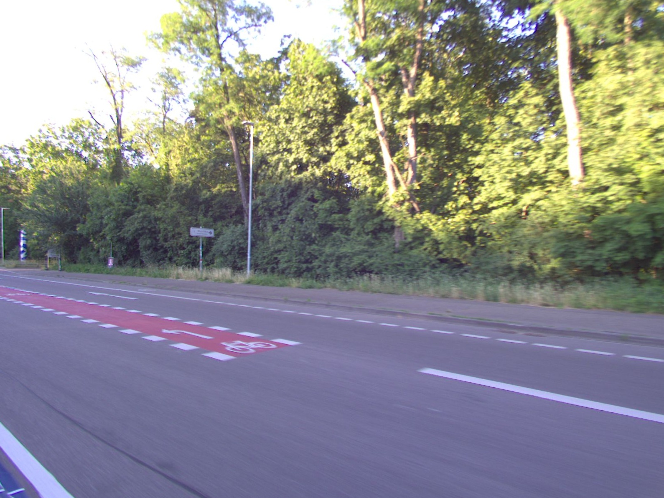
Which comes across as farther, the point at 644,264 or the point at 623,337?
the point at 644,264

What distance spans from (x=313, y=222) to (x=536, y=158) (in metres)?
10.4

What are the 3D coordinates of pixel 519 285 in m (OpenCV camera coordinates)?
(6.53, 1.25, 14.91)

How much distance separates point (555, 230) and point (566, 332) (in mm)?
6989

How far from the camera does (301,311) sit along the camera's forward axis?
12752mm

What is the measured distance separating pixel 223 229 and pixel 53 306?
1398 cm

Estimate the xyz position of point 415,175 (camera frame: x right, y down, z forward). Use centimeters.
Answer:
(372, -319, 1878)

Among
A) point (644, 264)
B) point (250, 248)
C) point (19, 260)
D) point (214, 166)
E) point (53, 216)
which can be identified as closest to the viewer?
point (644, 264)

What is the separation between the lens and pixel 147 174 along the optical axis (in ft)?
118

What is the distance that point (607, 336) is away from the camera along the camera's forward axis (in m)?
8.95

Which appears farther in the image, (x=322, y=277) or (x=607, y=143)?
(x=322, y=277)

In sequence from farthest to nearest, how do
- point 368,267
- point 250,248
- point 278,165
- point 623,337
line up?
1. point 278,165
2. point 250,248
3. point 368,267
4. point 623,337

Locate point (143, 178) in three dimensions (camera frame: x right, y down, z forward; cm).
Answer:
(-1641, -599, 3565)

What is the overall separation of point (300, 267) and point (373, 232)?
3958mm

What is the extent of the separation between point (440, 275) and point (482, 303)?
3.02 metres

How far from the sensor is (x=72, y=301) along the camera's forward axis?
13.9 m

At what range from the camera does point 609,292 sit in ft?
41.1

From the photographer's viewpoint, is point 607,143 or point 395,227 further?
point 395,227

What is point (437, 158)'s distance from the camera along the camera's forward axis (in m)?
20.0

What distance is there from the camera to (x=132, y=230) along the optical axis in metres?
29.6

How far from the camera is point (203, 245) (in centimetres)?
2722

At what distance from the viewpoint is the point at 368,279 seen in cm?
1754

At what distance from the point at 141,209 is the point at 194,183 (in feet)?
14.3
